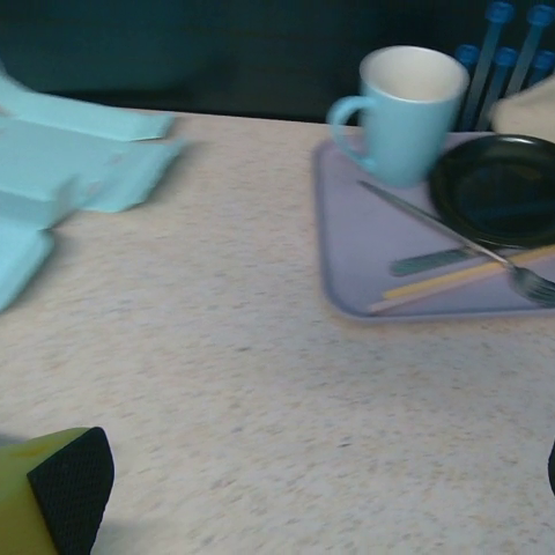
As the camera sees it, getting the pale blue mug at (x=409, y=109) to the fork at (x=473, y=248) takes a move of 2 in right, 4 in down and 2 in forward.
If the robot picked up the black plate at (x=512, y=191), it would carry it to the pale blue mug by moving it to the left in the frame.
